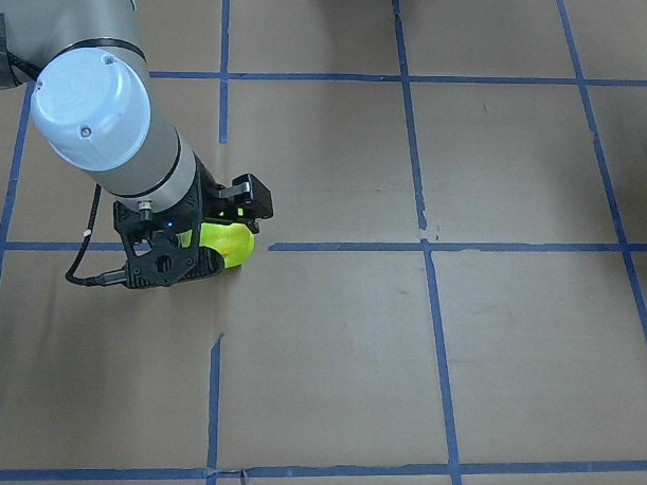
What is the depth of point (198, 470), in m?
0.735
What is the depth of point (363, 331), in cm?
80.9
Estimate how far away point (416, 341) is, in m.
0.807
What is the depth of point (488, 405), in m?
0.778
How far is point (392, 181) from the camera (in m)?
0.906
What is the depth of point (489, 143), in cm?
93.9
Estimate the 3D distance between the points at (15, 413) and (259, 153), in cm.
39.4
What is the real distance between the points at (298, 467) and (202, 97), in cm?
45.0
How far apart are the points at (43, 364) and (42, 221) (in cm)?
16.7
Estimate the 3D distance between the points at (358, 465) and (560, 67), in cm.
58.2
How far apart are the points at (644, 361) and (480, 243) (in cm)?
21.2
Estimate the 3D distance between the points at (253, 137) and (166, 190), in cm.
34.6
